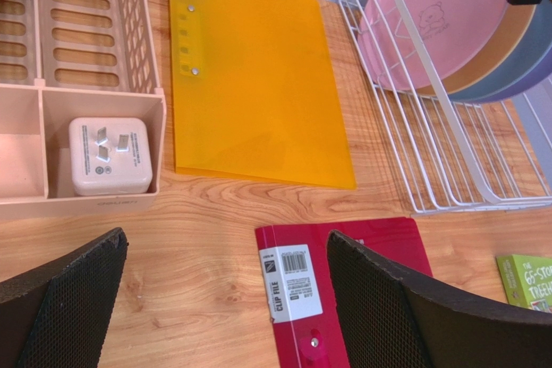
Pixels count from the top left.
[INFO] the rack @ x=464, y=153 approach depth from the jaw tips (inches): 8
[INFO] fingertip distance (the white adapter @ x=107, y=139) (inches): 6
[INFO] hand lateral shift for the red folder @ x=310, y=344 (inches; use signs: + is right): 3
[INFO] distance from camera to the red folder @ x=310, y=344 (inches): 13
